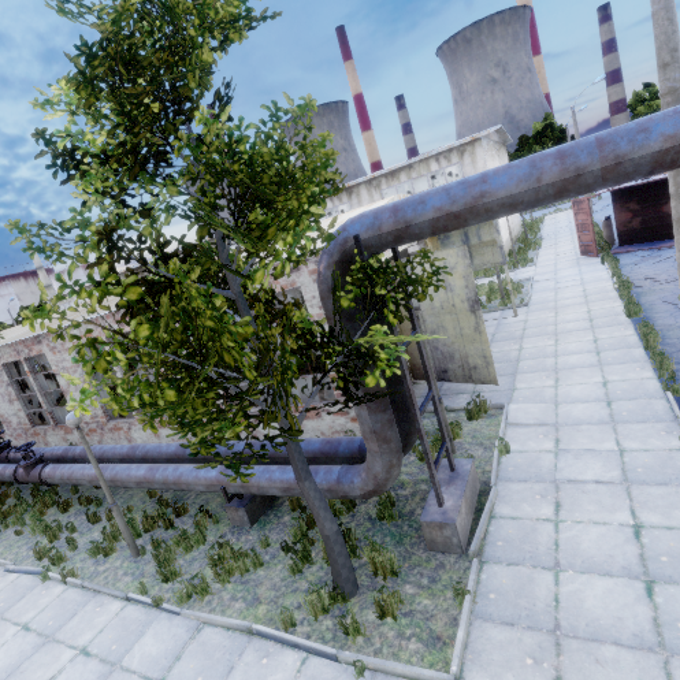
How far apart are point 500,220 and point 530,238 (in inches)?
258

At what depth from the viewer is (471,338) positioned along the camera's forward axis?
12114 mm

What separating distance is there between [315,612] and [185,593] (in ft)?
8.55

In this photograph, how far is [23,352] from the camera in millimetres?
16691

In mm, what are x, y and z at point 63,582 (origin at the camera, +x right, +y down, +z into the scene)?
(-5849, 5101, 8788)

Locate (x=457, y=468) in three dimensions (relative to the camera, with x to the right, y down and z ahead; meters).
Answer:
(2.09, 2.32, 8.13)

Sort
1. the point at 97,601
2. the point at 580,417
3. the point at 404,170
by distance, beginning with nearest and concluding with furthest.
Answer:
1. the point at 97,601
2. the point at 580,417
3. the point at 404,170

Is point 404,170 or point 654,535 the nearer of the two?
point 654,535

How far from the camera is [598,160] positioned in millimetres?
4679

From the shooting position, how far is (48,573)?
9.15m

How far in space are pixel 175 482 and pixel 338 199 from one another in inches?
1064

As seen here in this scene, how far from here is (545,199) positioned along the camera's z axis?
199 inches

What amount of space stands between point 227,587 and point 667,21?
11835mm

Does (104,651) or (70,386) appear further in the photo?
(70,386)

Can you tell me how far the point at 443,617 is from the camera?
602 cm

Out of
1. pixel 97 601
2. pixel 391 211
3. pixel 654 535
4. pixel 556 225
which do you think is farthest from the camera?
pixel 556 225

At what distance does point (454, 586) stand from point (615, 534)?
2497 mm

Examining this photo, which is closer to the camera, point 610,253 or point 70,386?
point 70,386

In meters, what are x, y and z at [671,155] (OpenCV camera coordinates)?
(3.15, -1.78, 4.48)

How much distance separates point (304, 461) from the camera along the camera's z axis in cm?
640

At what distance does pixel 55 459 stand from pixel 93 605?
7.51 metres

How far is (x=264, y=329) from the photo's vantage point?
5.02 metres

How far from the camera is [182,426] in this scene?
14.6 feet
